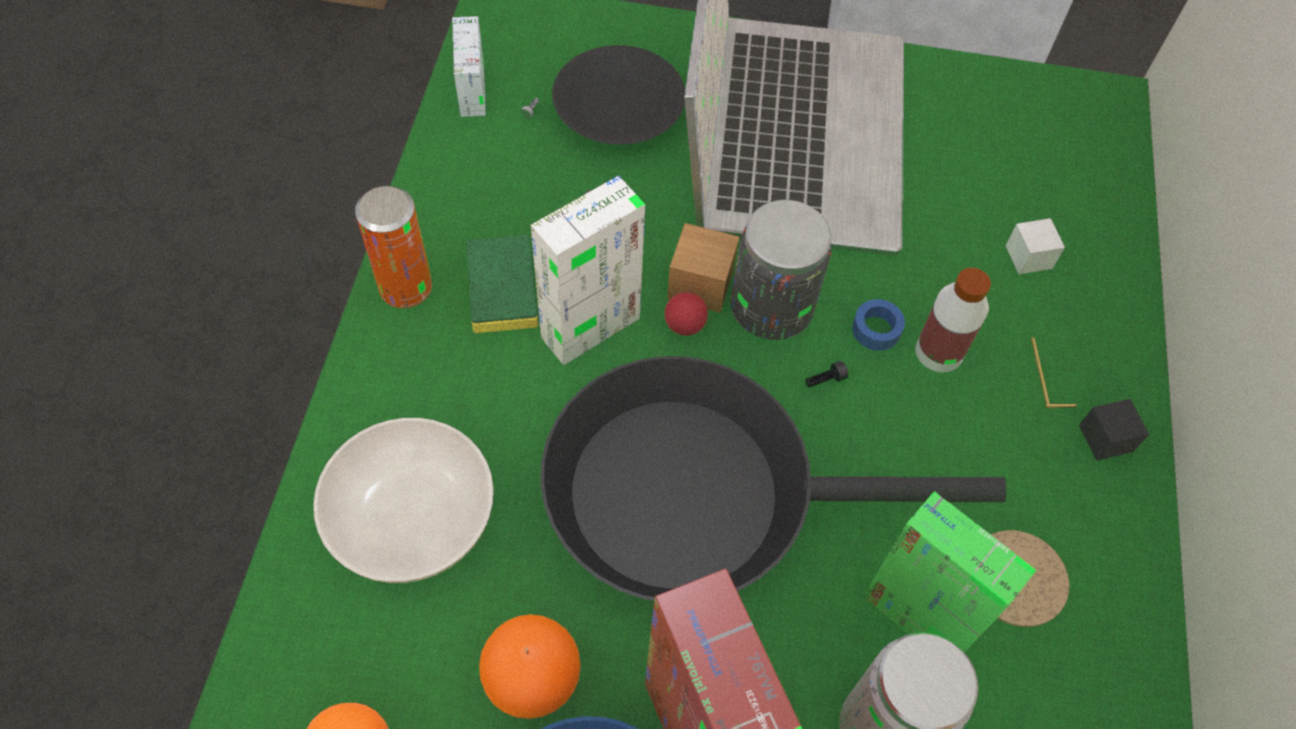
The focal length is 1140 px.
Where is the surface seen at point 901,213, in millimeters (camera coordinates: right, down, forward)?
(268, -160, 1203)

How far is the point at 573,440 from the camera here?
41.21 inches

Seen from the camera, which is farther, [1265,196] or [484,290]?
[484,290]

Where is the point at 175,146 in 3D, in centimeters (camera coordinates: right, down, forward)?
(-93.4, -43.1, 224.3)

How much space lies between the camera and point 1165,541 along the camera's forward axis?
1.036 metres

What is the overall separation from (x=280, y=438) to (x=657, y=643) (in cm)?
128.2

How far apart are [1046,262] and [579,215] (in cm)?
51.2

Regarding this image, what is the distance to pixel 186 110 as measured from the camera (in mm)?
2291

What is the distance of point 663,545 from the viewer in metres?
1.014

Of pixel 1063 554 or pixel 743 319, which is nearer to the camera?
pixel 1063 554

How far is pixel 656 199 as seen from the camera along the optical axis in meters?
1.217

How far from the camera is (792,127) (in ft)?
4.132

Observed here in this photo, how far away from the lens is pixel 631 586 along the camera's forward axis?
96.6 cm

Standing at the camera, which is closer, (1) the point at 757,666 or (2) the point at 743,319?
(1) the point at 757,666

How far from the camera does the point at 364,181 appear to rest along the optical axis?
7.264ft

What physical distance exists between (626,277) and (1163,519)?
54.4 cm

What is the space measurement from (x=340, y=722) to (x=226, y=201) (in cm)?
154.5
